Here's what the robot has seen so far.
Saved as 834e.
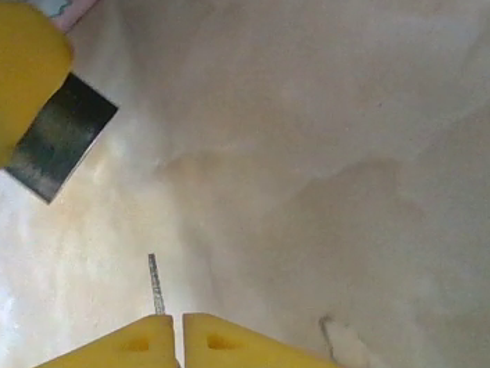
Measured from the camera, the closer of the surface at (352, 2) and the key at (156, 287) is the surface at (352, 2).
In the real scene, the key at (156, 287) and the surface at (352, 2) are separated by 7.2 cm, point to point.
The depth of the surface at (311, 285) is 9.6 cm.
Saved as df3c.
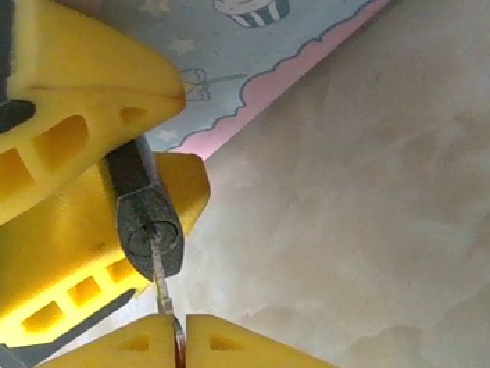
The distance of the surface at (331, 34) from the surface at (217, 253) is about 7.8 cm.
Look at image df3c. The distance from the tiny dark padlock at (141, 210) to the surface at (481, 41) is 7.8 cm.
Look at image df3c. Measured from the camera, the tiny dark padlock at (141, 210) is 10.8 cm away.
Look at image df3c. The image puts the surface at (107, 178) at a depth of 11.3 cm.
